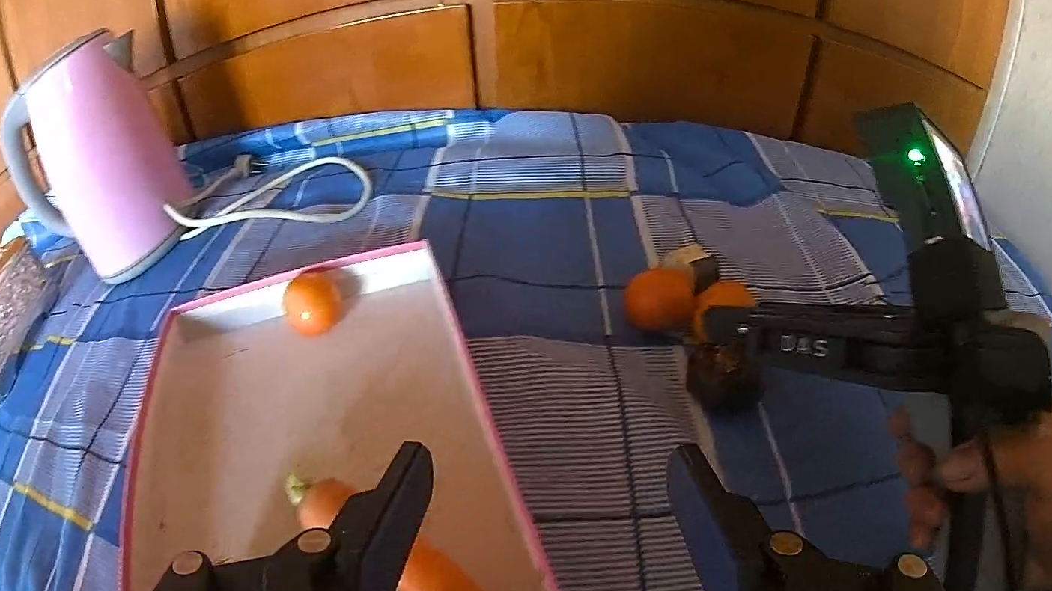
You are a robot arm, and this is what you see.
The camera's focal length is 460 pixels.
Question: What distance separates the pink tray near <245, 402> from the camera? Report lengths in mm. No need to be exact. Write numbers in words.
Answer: Two hundred twenty millimetres

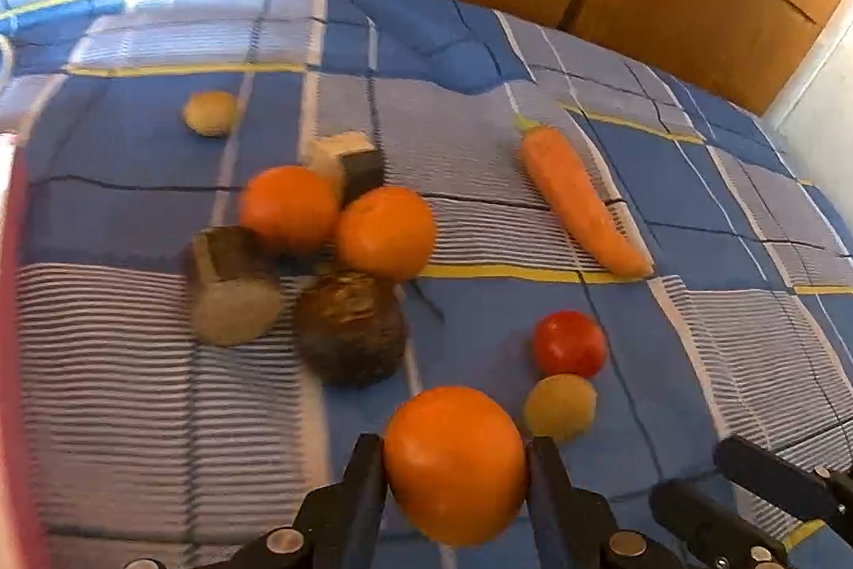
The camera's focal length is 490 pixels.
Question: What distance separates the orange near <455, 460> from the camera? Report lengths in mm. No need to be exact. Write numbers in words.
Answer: One hundred four millimetres

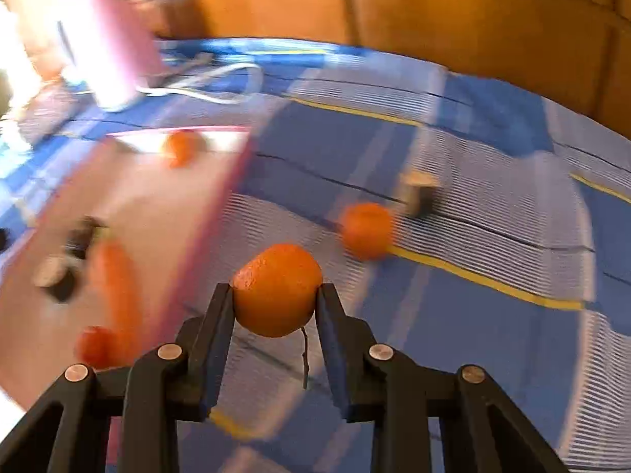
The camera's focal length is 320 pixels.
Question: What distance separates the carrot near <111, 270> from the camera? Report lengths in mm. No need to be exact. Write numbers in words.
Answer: Two hundred six millimetres

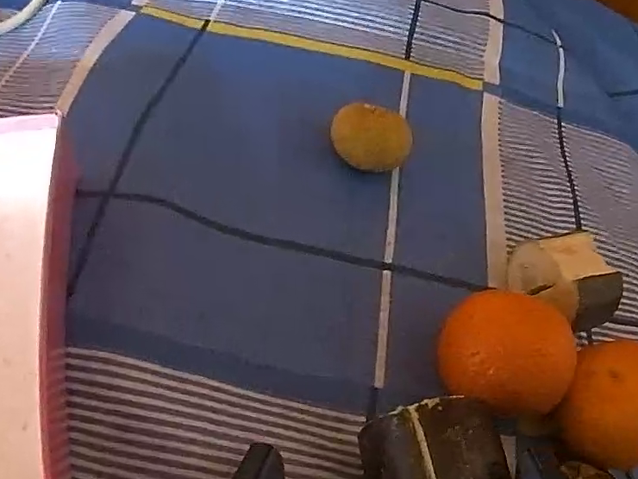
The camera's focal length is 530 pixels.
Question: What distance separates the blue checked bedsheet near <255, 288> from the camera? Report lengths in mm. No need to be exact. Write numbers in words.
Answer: One hundred fifty-four millimetres

